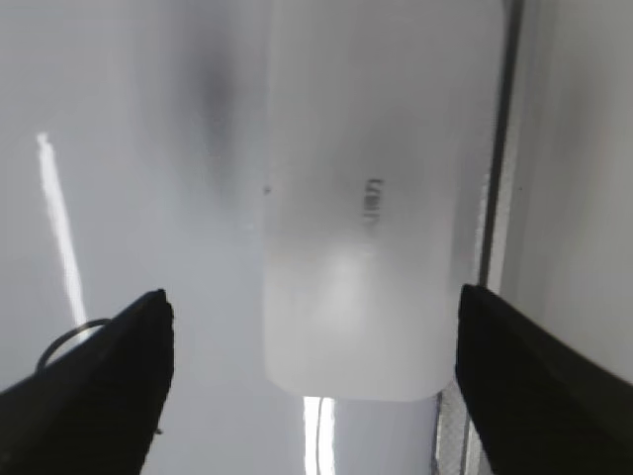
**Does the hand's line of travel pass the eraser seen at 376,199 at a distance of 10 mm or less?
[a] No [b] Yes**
a

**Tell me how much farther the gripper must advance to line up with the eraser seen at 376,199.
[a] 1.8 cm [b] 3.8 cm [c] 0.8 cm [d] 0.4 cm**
b

